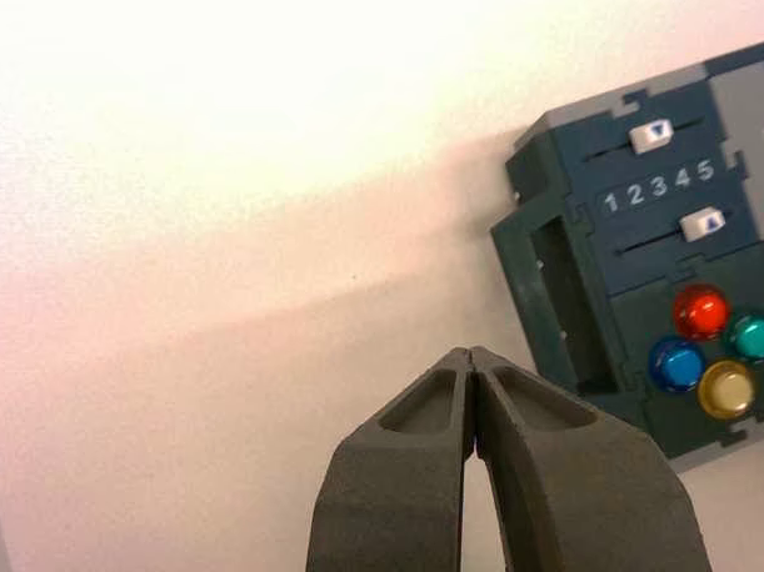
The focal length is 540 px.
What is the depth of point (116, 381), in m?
0.346
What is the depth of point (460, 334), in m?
0.369
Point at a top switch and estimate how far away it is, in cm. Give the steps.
Location: (650, 135)
Edge pixels: (631, 142), (671, 129)
Apparent size = √((671 - 631)² + (142 - 129)²) = 42 px
Actual size ≈ 2.2 cm
Depth = focal length × actual size / apparent size = 540 × 2.2 / 42 = 28.3 cm
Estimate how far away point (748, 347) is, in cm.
30.0
